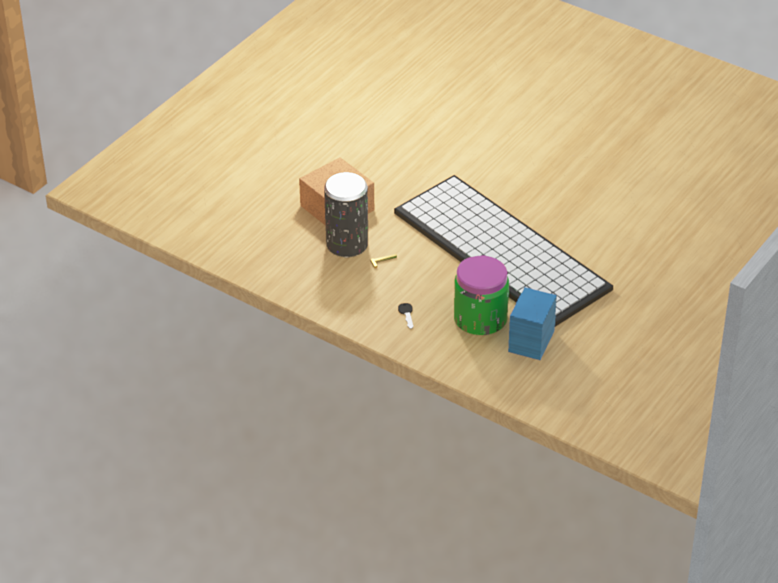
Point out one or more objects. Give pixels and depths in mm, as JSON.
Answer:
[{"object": "can", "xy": [346, 214], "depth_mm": 3092}, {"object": "jar", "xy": [480, 295], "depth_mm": 2968}]

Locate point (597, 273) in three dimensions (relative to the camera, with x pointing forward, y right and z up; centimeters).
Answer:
(312.5, 32.0, 2.8)

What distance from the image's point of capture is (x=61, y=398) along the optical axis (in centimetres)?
406.5

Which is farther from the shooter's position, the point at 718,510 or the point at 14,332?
the point at 14,332

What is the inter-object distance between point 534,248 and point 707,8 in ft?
6.907

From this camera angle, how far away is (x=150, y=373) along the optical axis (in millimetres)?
4117

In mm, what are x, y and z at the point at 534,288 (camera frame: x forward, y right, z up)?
(3074, 220, 4)

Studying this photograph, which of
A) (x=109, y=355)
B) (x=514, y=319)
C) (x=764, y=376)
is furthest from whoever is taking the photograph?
(x=109, y=355)

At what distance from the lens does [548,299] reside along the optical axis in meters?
2.971

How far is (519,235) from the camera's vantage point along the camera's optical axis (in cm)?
316.6

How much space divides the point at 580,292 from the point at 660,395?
0.227 m

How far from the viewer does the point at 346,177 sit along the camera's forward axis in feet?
10.196

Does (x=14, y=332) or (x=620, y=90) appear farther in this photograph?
(x=14, y=332)

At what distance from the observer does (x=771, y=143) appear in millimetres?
3361

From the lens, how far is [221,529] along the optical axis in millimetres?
3806

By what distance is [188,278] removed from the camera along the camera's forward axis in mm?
4330

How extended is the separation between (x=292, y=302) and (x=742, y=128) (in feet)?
2.784

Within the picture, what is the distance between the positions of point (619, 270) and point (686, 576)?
82.8cm
